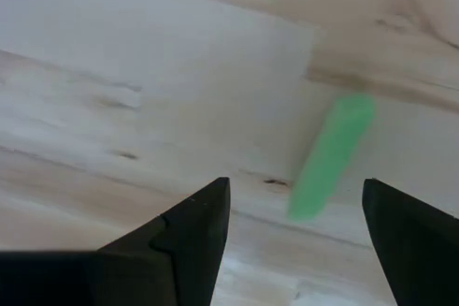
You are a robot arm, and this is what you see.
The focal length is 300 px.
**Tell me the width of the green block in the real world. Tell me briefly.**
About 1.8 cm across.

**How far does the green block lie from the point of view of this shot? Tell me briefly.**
Depth: 13.7 cm.

